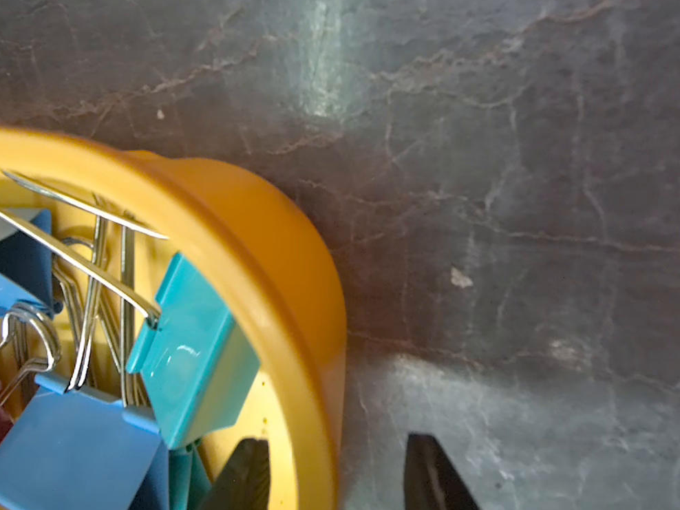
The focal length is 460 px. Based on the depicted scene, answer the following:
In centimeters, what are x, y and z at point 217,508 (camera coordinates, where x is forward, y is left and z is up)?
(7.8, 2.0, -3.7)

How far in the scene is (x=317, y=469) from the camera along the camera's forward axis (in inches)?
2.78

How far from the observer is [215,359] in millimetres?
112

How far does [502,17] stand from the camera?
0.106 m

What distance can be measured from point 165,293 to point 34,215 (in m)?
0.051

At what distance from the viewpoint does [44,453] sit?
5.37 inches

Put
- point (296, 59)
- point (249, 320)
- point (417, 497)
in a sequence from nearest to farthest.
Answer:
point (249, 320) → point (417, 497) → point (296, 59)

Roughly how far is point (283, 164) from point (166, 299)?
47 millimetres

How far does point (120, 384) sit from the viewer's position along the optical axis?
151mm

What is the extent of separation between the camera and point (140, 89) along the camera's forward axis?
0.431 feet

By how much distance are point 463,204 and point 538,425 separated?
6.0 cm

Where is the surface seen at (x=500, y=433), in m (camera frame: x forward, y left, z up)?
(0.134, -0.044, -0.045)

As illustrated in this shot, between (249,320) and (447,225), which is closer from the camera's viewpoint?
(249,320)

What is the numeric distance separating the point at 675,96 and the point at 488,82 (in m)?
0.041

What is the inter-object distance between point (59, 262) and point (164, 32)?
75mm

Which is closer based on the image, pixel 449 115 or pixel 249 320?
pixel 249 320

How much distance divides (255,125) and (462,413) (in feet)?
0.311

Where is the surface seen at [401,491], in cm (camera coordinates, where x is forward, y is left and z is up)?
(14.7, -1.8, -6.5)

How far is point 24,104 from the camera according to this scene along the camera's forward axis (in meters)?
0.142

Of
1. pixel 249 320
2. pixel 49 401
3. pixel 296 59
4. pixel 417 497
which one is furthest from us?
pixel 49 401

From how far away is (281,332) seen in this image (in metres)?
0.066

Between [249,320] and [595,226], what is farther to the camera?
[595,226]

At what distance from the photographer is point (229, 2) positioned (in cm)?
11.9
